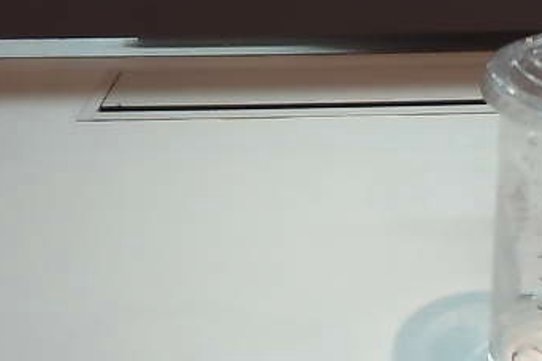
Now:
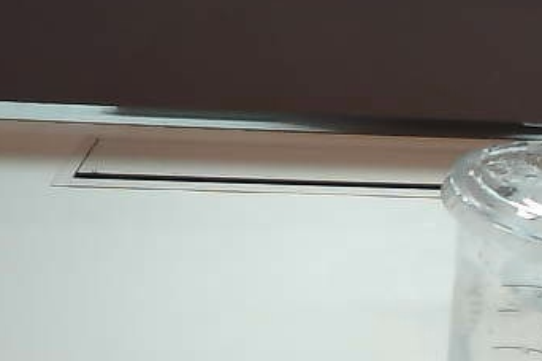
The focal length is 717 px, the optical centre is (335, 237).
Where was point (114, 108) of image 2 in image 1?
[137, 40]
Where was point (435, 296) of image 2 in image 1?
[474, 212]
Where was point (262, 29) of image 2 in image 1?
out of view
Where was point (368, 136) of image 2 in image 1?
[397, 55]
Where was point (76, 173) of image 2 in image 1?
[100, 107]
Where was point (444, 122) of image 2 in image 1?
[476, 35]
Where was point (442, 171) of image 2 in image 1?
[477, 86]
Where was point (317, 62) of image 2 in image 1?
out of view
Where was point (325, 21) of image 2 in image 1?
out of view
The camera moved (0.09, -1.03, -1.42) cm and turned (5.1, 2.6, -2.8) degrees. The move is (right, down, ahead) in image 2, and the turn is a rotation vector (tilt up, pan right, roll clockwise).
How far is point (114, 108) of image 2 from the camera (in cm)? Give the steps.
In image 1: (137, 40)
Lens distortion: small
Corrected for the turn = (137, 40) rotated by (-5.1, -2.6, 2.8) degrees = (114, 95)
Disparity in y = 95 - 108 = -13 px
Pixels from centre = 95 - 237 = -142 px
Depth = (focal length * move down - pixels from centre * move ahead) / disparity = (717 * (-1.03) - (-142) * (-1.42)) / (-13) = (-738.51 - 201.64) / (-13) = -940.15 / (-13) = 72.3 cm
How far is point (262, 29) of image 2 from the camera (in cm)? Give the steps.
In image 1: out of view, so can't triangulate
Depth by eye ~ 65.7 cm
